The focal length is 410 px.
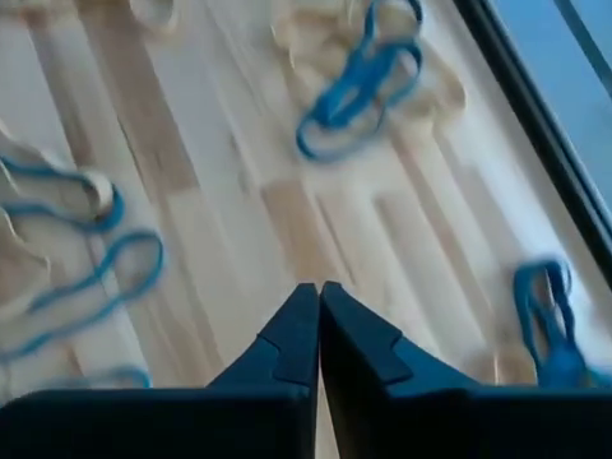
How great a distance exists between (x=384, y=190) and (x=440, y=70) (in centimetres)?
13.7

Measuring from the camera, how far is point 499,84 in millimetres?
433

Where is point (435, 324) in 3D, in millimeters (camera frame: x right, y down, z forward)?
(111, 82, 361)

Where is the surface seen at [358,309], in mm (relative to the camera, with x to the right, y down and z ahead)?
(11, 17, 87)

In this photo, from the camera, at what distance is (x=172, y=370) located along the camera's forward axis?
0.307m

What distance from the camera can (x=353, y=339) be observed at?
0.239 ft

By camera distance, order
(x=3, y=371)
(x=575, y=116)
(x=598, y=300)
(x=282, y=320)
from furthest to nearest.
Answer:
1. (x=575, y=116)
2. (x=598, y=300)
3. (x=3, y=371)
4. (x=282, y=320)

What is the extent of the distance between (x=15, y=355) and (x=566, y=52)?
78.91 inches

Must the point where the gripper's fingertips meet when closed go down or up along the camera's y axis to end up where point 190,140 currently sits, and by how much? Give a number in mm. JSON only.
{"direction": "up", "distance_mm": 94}

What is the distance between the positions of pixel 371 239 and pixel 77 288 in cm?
24.2

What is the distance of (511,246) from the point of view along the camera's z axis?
15.51 inches

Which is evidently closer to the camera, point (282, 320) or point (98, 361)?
point (282, 320)

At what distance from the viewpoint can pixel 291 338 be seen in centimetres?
7.2

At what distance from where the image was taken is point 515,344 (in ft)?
1.222

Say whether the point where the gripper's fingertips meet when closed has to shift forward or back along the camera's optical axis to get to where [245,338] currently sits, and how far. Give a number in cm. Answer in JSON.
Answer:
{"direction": "forward", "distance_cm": 21.5}

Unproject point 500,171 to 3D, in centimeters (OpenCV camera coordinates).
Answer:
(18.8, -5.6, 41.0)

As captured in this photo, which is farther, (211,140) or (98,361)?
(211,140)

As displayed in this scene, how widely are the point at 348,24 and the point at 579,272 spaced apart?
322 mm

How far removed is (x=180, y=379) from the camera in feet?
1.008

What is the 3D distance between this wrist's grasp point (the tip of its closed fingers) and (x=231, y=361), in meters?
0.234

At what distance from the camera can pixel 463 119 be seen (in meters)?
0.414

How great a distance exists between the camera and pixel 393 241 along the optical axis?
1.213 ft

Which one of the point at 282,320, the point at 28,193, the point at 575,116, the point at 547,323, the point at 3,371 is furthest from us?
the point at 575,116

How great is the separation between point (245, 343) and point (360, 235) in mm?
133

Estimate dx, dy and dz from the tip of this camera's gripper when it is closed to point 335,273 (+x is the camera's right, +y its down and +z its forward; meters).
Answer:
(0.020, 0.019, 0.243)

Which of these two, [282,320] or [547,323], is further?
[547,323]

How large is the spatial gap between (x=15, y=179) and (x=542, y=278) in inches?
17.92
